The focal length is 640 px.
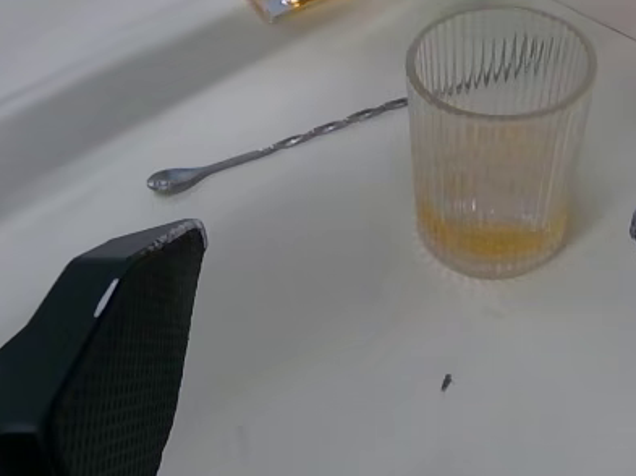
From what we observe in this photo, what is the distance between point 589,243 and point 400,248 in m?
0.09

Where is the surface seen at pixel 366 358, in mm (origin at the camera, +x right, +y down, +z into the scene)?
(20, 49, 264)

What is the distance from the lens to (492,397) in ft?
0.81

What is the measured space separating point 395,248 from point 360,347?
0.05 meters

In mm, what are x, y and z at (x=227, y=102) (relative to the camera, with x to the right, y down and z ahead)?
(-53, -80, 376)

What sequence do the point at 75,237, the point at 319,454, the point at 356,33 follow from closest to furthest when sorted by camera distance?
the point at 319,454 → the point at 75,237 → the point at 356,33

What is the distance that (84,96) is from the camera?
397mm

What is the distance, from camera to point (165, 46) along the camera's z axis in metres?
0.42

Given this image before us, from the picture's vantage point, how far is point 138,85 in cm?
39.7

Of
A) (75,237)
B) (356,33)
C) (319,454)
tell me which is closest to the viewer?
(319,454)

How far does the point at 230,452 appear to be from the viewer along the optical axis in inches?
9.80

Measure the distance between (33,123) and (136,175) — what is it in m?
0.09

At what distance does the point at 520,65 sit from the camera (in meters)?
0.25

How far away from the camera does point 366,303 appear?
0.28 meters

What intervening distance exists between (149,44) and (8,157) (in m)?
0.12

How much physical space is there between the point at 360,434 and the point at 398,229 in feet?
0.33

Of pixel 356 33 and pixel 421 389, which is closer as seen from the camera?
pixel 421 389

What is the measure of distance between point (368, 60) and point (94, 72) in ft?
0.58

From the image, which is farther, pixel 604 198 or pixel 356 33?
pixel 356 33

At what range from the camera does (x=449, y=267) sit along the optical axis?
284mm

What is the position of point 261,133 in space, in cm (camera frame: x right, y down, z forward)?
(-3.1, -5.8, 35.4)

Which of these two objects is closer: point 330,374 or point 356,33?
point 330,374

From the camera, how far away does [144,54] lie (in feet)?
1.37
